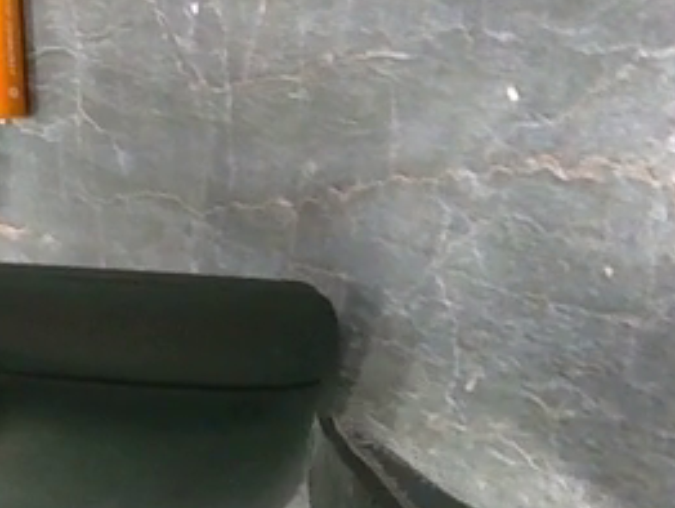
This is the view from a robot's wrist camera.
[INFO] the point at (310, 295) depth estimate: 6.8 inches.
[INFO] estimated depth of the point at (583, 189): 6.0 inches.
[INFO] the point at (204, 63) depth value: 7.7 inches.
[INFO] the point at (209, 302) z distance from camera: 6.3 inches.
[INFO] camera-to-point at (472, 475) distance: 6.6 inches.
